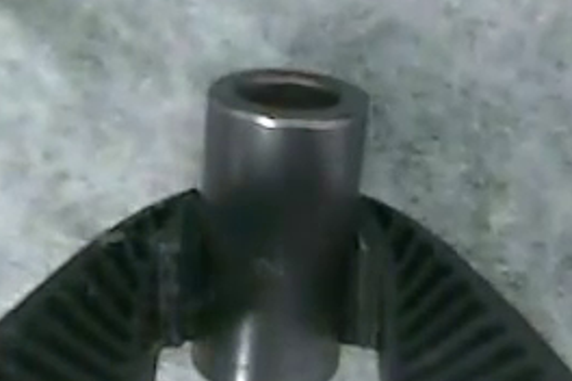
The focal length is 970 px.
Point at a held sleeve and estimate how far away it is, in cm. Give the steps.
Position in the image: (284, 152)
Edges: (211, 231), (357, 235)
Size in the image = sqrt((357 - 211)**2 + (235 - 231)**2) = 146 px
Physical size ~ 1.7 cm
Depth = focal length * physical size / size in the image = 970 * 1.7 / 146 = 11.3 cm
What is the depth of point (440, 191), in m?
0.131
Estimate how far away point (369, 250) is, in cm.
11.6
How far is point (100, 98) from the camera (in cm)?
12.5
